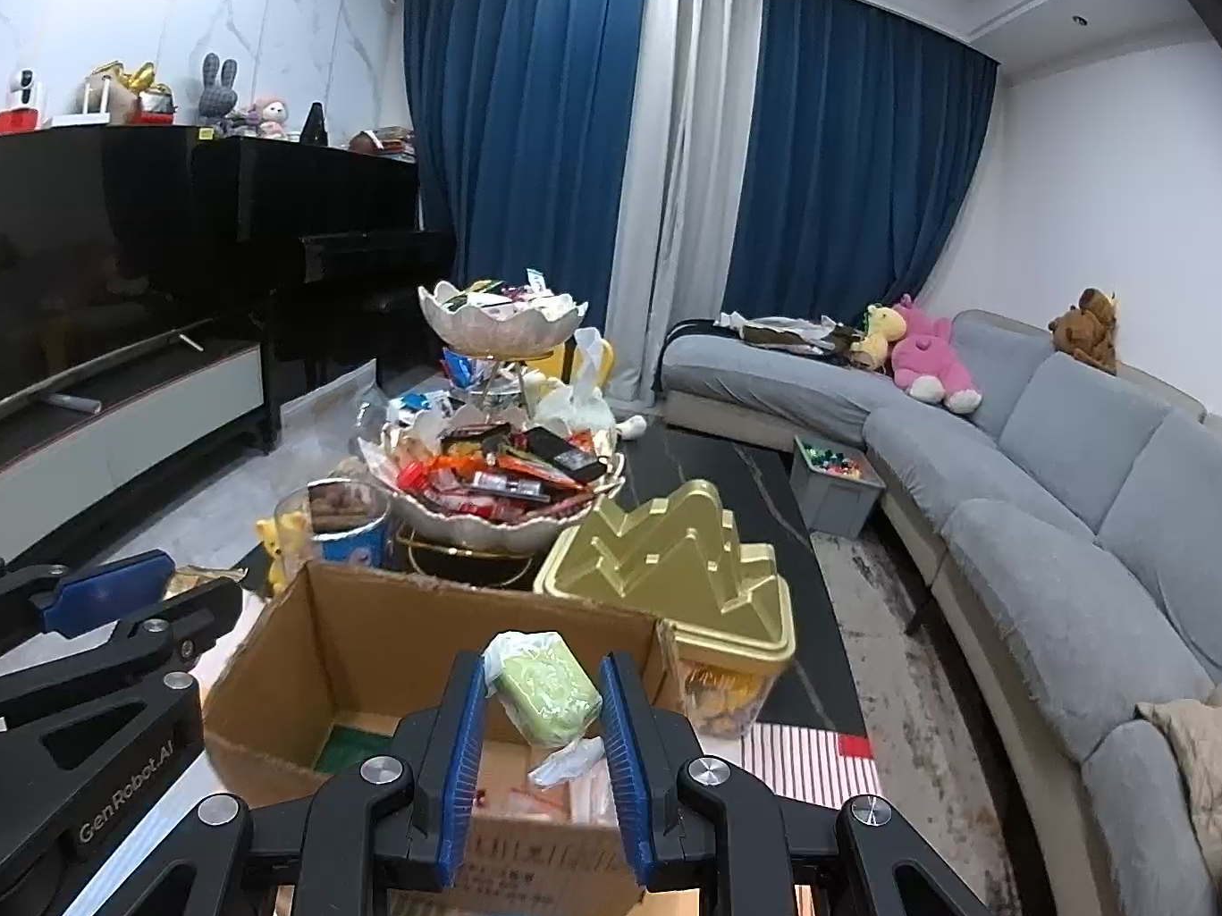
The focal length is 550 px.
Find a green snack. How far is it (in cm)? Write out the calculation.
Pixel: (542, 683)
Edges: (505, 707), (577, 662)
Span in the image = √((577 - 505)² + (707 - 662)²) = 85 px
True span ≈ 1.9 cm
Distance from the camera = focal length × true span / span in the image = 550 × 1.9 / 85 = 12.3 cm
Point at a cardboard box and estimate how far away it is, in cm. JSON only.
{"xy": [353, 646], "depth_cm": 36.2}
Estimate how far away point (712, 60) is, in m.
1.799
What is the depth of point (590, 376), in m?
0.811
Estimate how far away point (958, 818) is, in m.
0.693
